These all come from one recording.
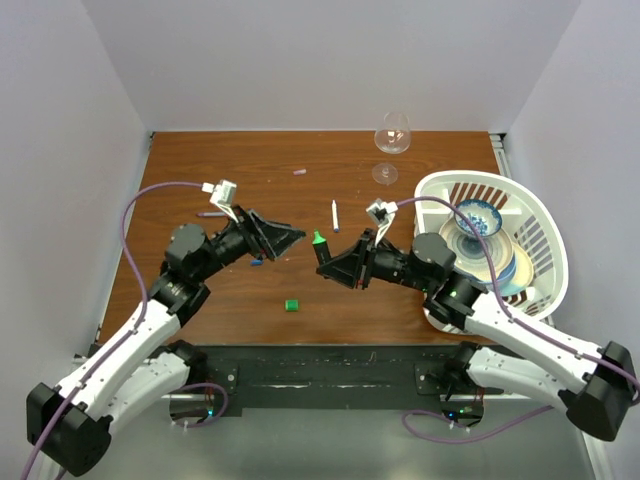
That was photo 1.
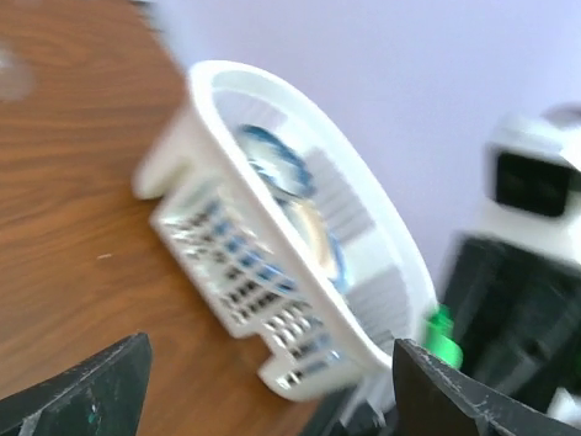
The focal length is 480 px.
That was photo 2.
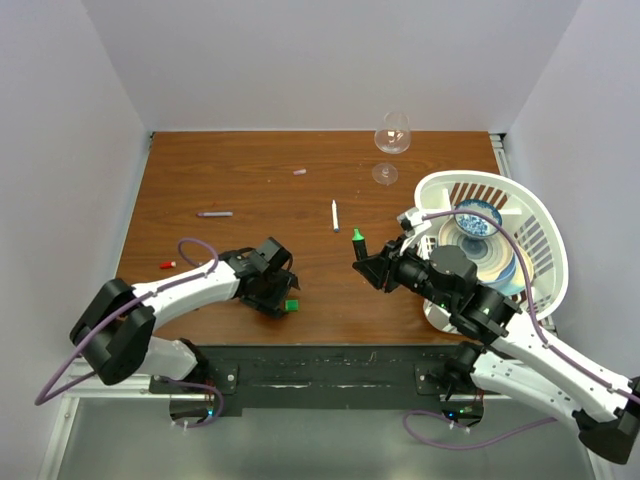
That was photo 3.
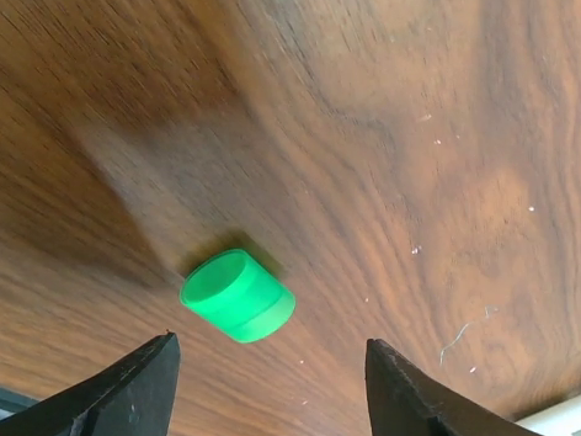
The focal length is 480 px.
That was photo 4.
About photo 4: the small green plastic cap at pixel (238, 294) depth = 146 millimetres.
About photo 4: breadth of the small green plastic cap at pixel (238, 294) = 34 millimetres.
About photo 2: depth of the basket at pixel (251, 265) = 504 millimetres.
